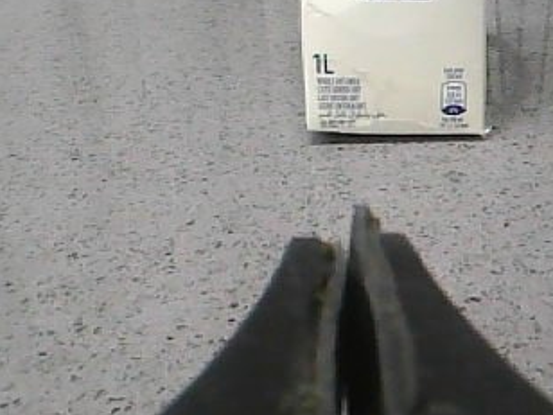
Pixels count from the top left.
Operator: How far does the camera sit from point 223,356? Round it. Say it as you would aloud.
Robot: nine centimetres
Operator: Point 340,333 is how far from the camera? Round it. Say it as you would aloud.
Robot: ten centimetres
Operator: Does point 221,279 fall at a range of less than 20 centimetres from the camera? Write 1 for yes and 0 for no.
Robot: 0
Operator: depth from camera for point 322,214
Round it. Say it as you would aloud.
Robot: thirty-two centimetres
